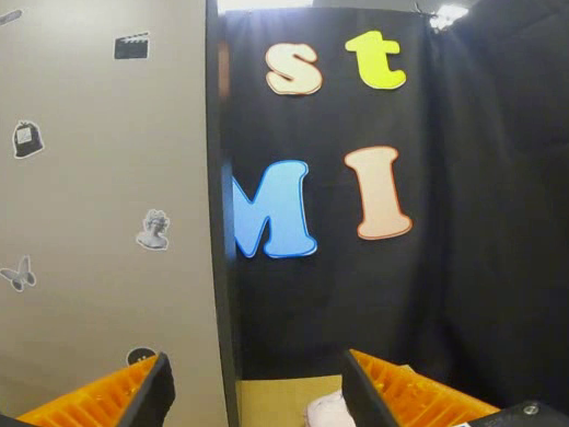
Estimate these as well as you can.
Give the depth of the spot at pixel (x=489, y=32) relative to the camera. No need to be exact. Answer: Roughly 72 cm
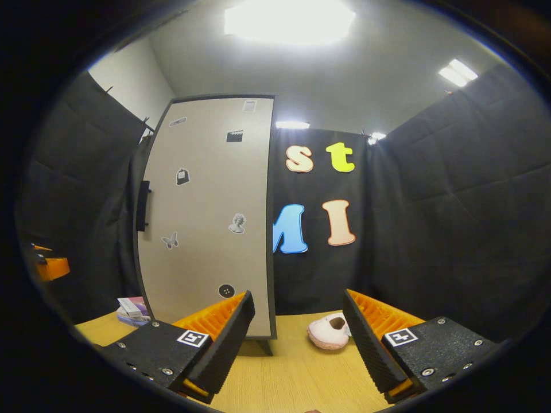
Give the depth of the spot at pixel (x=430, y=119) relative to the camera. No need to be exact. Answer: Roughly 55 cm
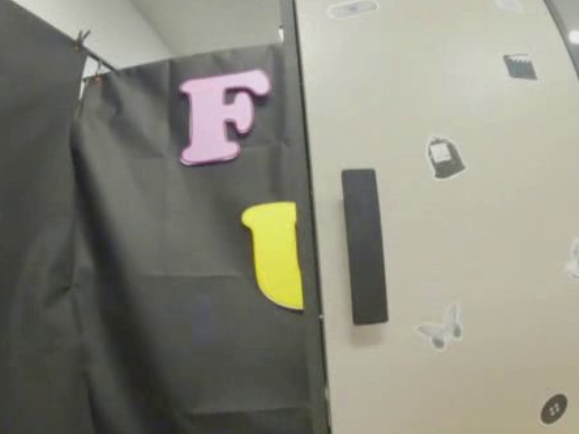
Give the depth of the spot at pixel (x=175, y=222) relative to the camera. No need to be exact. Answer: Roughly 118 cm
